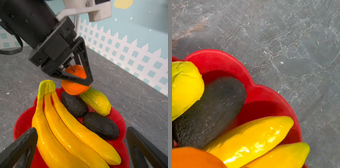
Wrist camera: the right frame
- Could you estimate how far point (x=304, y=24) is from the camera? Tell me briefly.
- It's 40.1 centimetres away.
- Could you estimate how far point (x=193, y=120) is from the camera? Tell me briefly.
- It's 20.5 centimetres away.
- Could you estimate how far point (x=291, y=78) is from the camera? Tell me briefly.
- It's 35.4 centimetres away.
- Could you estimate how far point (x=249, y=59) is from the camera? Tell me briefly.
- It's 32.1 centimetres away.
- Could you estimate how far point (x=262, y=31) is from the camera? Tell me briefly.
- It's 34.9 centimetres away.
